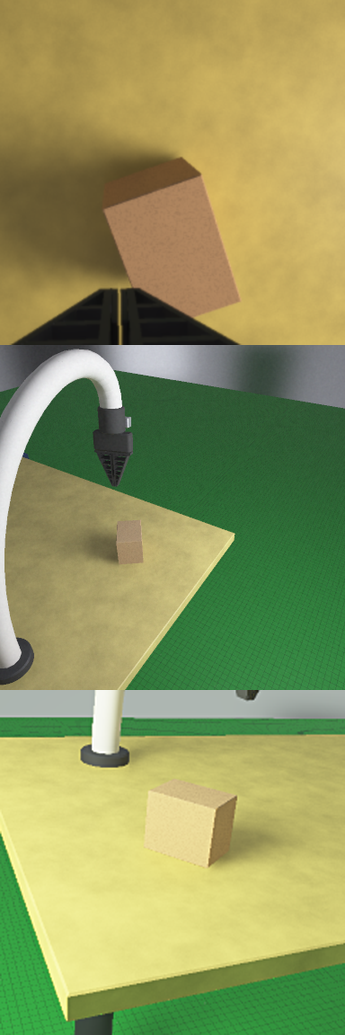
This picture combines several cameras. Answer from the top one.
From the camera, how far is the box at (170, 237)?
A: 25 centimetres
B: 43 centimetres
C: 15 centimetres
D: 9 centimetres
A
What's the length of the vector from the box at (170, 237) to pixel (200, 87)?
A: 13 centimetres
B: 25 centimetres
A
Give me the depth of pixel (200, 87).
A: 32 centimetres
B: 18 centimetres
A
